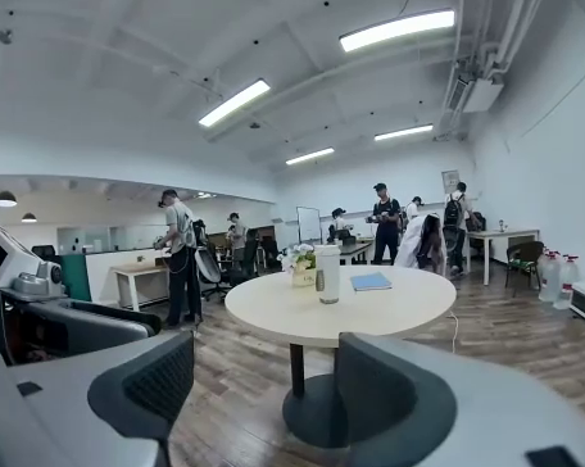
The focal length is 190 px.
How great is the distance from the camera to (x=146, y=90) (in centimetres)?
226.4

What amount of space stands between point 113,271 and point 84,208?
184.3 cm

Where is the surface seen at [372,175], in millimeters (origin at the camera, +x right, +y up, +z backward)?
(2252, 1610, -5232)

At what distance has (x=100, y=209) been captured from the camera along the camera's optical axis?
278.7 cm

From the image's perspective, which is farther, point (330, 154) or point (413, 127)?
point (330, 154)

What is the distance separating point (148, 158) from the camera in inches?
112.60

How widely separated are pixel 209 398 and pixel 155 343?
4.729 feet

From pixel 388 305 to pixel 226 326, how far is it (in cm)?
206.1

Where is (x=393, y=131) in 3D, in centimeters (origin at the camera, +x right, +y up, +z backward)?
(217.3, 212.7, -371.7)

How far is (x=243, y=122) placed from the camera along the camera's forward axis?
3.692 m

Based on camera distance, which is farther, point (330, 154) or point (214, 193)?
point (330, 154)

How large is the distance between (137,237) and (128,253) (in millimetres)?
1234

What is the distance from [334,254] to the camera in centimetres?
65.0

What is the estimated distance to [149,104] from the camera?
257.3cm

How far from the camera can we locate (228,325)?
2.125 m

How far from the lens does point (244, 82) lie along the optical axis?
2786 mm

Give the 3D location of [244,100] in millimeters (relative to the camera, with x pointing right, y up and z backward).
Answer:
(-597, 1817, -2287)

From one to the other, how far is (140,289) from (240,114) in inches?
146.78

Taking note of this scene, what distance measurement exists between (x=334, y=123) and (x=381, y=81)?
59.03 inches

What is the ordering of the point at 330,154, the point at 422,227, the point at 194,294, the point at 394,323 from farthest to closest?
1. the point at 330,154
2. the point at 194,294
3. the point at 422,227
4. the point at 394,323

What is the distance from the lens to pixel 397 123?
167.19 inches

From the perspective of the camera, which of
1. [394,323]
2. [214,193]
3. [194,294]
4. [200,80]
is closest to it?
[394,323]

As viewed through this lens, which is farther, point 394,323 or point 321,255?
point 321,255
